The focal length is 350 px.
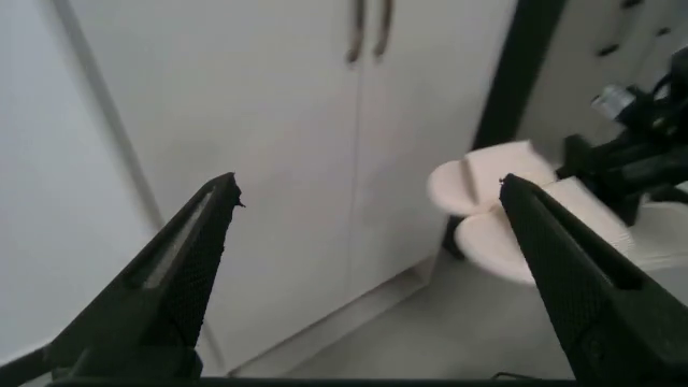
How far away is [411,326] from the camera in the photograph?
0.74m

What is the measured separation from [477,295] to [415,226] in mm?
346

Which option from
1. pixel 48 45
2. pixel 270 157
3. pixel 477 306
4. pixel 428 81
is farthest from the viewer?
pixel 477 306

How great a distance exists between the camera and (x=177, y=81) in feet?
0.79

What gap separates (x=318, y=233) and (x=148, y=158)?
8.85 inches

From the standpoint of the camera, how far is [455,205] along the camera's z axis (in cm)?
28.1

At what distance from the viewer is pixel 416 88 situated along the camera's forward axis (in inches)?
15.48

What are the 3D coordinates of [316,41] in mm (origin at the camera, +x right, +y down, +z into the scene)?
(-19, -129, 289)

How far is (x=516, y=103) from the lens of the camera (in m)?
0.51

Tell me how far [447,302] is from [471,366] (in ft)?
0.46

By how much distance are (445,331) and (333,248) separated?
0.41m

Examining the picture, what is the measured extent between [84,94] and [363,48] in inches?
8.75

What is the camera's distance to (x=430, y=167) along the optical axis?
50.0cm

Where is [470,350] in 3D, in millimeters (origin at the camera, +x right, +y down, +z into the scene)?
(269, 316, 708)

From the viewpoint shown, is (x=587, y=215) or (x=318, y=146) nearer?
(x=587, y=215)

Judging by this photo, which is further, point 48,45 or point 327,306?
point 327,306

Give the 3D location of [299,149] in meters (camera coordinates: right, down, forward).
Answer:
(-0.039, -0.046, 0.340)

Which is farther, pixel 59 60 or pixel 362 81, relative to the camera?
pixel 362 81

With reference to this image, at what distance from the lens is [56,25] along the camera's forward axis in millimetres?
187

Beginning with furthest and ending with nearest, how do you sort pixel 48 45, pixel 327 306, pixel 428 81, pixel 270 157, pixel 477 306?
pixel 477 306, pixel 327 306, pixel 428 81, pixel 270 157, pixel 48 45

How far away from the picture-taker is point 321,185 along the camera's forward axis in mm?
387

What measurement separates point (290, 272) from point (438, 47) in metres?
0.32

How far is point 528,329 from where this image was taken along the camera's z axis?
75.1cm
